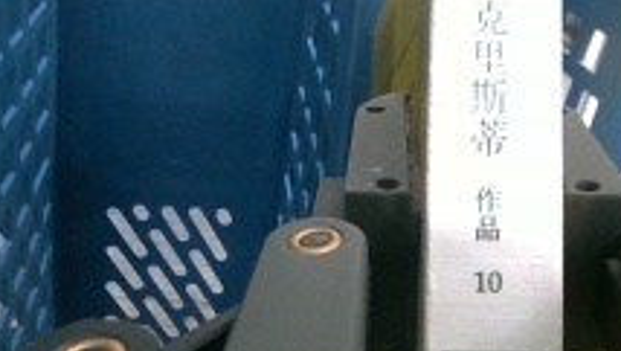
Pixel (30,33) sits 0.191 m from the camera.
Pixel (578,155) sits 0.087 m from the camera.
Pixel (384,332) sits 0.087 m from the camera.
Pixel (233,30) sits 0.235 m from the camera.
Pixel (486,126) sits 0.076 m from the camera.
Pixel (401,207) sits 0.084 m from the camera.
